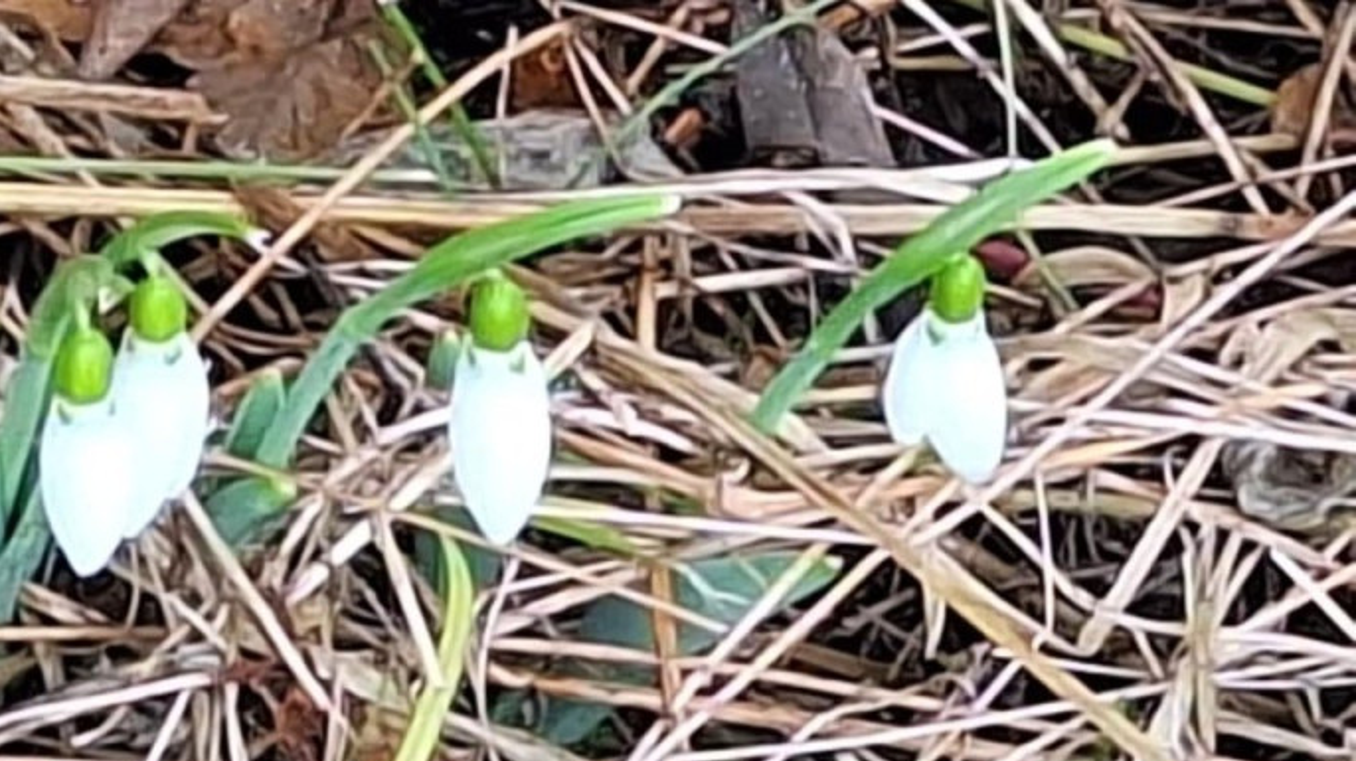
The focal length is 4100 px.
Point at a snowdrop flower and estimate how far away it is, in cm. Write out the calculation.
Location: (499, 414)
Opposite edges: (497, 275), (503, 544)
Apparent span = sqrt((503 - 497)**2 + (544 - 275)**2) = 269 px
Physical span ~ 2.5 cm
Depth = focal length * physical span / apparent span = 4100 * 2.5 / 269 = 38.1 cm
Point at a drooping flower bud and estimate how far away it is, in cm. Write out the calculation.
Location: (949, 378)
Opposite edges: (947, 265), (955, 473)
Apparent span = sqrt((955 - 947)**2 + (473 - 265)**2) = 208 px
Physical span ~ 2.0 cm
Depth = focal length * physical span / apparent span = 4100 * 2.0 / 208 = 39.4 cm
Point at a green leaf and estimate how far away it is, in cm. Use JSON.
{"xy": [24, 418], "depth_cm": 39.7}
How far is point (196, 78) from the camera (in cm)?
46.5
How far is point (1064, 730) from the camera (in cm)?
42.7
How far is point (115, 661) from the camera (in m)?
0.421
